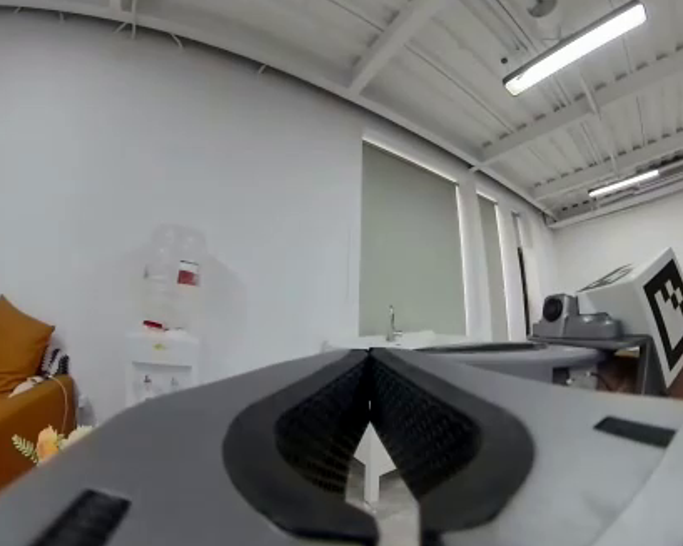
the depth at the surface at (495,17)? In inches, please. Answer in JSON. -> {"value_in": 40.1}
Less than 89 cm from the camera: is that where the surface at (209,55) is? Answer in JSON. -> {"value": false}
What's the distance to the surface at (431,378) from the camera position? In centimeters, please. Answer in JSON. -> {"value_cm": 8.6}
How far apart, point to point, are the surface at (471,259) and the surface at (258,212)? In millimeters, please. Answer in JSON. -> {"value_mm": 2357}
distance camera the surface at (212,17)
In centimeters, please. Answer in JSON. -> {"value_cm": 117.3}
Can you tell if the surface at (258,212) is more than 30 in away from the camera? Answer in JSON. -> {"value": true}
